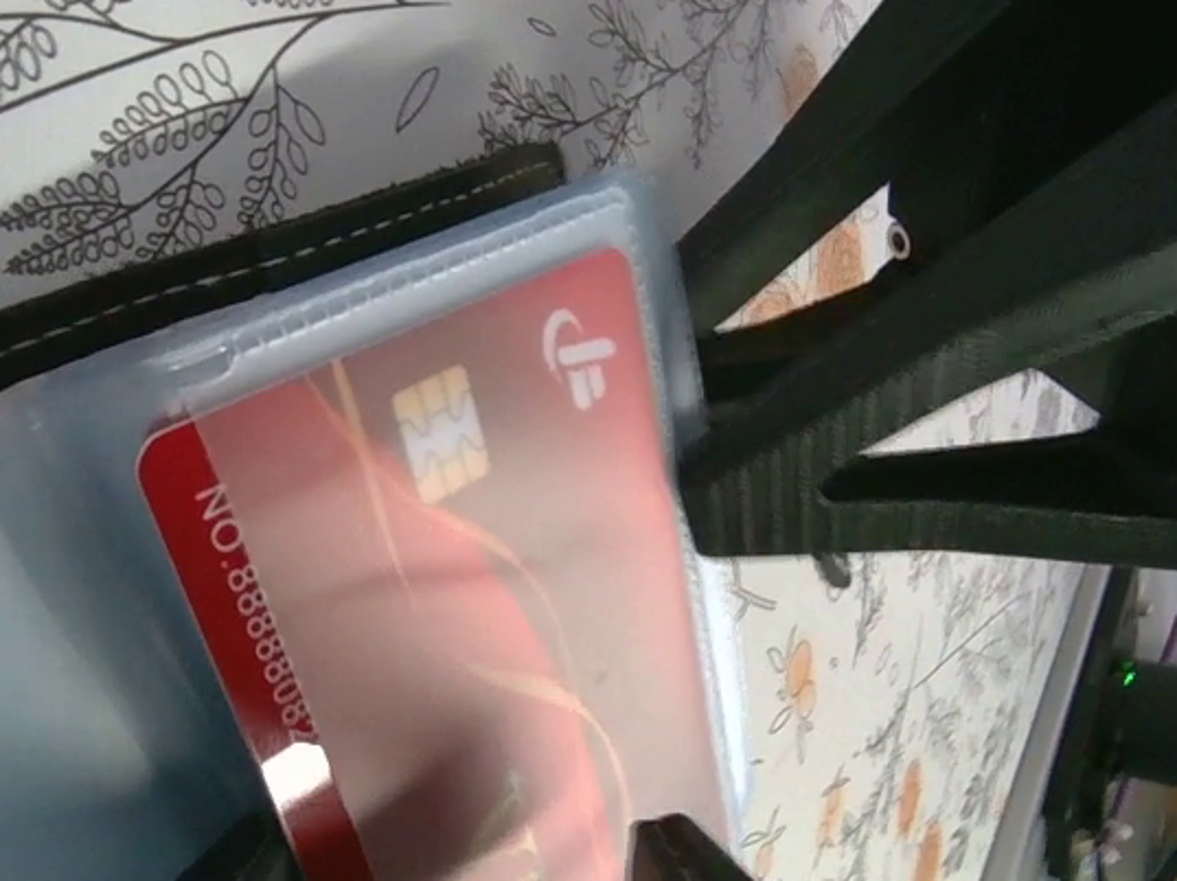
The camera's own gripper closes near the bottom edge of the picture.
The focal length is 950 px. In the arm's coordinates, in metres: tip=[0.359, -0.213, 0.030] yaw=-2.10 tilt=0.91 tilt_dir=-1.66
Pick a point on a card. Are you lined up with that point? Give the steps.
Card: at (441, 636)
Going straight down, the gripper lands at: (450, 858)
Gap right in the picture: about -0.002 m
Gap up in the picture: about 0.024 m
Picture right, in the arm's axes = (cos(yaw), sin(yaw)) = (cos(-2.10), sin(-2.10)) = (-0.505, -0.863)
Picture up, in the arm's axes = (-sin(yaw), cos(yaw)) = (0.863, -0.505)
Move = gap right * picture right + gap up * picture up = -0.002 * (-0.505, -0.863) + 0.024 * (0.863, -0.505) = (0.022, -0.010) m
Target = tip + move = (0.359, -0.213) + (0.022, -0.010) = (0.381, -0.223) m
Distance to move = sqrt(0.022^2 + (-0.010)^2) = 0.024 m
Lined up (within 0.02 m)? 0.024 >= 0.02, so no
